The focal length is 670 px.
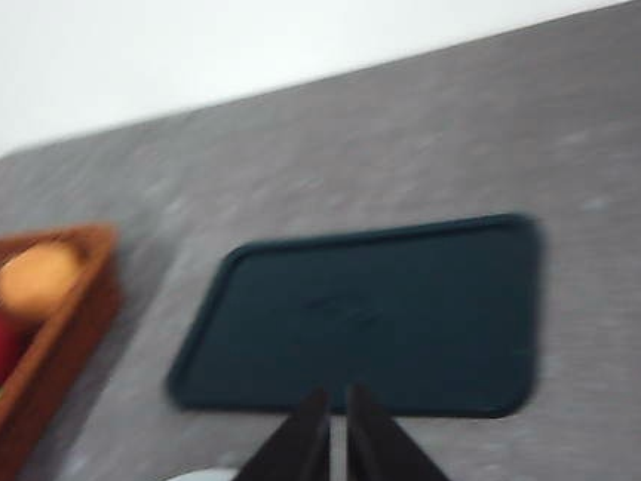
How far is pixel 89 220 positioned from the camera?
0.743 metres

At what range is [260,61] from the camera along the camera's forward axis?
79.2cm

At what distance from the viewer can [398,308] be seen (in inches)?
18.18

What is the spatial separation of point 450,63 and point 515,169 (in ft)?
0.666

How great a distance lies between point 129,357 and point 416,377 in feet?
0.829

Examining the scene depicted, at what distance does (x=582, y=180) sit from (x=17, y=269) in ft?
1.508

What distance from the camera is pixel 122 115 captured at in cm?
90.4

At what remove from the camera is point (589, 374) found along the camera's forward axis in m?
0.373

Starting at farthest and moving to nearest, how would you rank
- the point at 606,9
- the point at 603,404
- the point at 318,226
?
1. the point at 606,9
2. the point at 318,226
3. the point at 603,404

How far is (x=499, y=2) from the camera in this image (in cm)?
66.9

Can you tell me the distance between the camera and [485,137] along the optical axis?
0.567m

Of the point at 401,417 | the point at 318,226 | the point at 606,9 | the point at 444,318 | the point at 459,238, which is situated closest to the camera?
the point at 401,417

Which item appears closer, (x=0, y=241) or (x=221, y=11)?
(x=0, y=241)

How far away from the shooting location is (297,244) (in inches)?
21.85

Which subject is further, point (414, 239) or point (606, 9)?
point (606, 9)

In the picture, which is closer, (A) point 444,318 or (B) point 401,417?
(B) point 401,417

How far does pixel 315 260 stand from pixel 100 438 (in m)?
0.207

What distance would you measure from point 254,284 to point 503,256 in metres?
0.201

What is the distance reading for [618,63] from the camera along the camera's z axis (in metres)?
0.568

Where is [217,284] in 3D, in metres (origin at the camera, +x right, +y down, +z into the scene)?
(-0.086, 0.037, 0.558)

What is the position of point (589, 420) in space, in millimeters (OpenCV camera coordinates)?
(144, 96, 355)

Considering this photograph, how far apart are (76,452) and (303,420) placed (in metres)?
0.444

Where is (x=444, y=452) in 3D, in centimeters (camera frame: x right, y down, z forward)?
(7.0, 11.9, 37.5)
